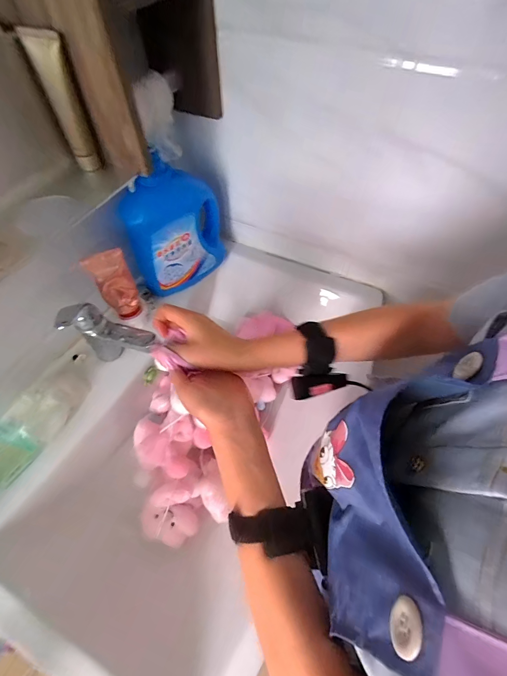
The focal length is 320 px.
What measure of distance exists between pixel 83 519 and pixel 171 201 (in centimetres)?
52.4

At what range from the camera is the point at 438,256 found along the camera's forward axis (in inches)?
21.40

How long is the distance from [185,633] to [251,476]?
31.8 cm

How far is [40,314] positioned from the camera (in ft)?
1.774

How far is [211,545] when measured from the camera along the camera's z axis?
54.9 cm

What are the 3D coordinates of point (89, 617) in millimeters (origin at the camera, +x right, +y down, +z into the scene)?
(-208, 354, 404)

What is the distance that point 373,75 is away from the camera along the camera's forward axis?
393 millimetres

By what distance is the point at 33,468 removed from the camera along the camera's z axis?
47.8 centimetres

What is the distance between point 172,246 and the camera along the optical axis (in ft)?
1.893

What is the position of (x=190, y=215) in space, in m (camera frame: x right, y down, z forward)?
(-0.111, -0.215, 0.560)

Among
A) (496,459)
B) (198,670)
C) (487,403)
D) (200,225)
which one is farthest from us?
(200,225)

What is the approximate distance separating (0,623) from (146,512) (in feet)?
0.624

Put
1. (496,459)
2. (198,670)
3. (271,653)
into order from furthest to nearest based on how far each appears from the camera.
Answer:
(198,670) → (271,653) → (496,459)

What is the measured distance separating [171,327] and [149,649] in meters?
0.406

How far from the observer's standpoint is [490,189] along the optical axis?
436 millimetres

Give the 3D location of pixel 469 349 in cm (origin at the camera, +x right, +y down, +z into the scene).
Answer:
(15.7, 0.9, 23.2)

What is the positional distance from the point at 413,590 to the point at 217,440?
19.0 centimetres

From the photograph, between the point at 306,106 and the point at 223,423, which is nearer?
the point at 223,423

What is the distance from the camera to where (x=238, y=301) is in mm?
750

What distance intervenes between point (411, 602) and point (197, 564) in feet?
1.518

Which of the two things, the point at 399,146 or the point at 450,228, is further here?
the point at 450,228

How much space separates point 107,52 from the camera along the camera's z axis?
1.044ft
